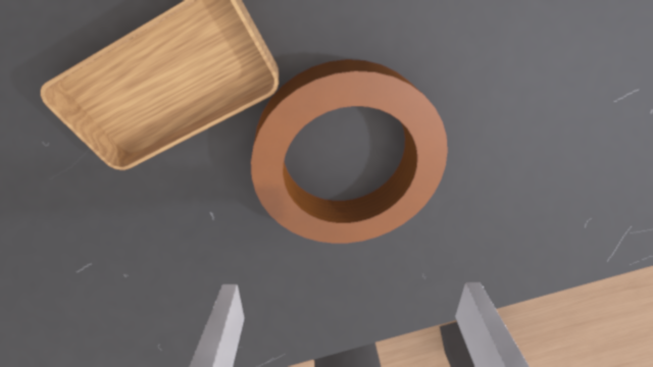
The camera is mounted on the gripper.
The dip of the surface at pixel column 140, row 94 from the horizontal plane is 0 degrees.
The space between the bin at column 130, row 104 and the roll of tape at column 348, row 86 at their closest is 0.4 centimetres.
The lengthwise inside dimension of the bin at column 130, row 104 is 9.8 centimetres.
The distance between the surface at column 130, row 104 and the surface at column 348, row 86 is 11.5 centimetres.
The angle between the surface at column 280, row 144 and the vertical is 90 degrees.
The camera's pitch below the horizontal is 56 degrees.
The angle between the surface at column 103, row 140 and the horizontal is 90 degrees.
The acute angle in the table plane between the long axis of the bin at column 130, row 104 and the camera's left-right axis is 25 degrees.
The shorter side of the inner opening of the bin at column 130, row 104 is 4.8 centimetres.
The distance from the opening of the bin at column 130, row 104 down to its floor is 1.6 centimetres.
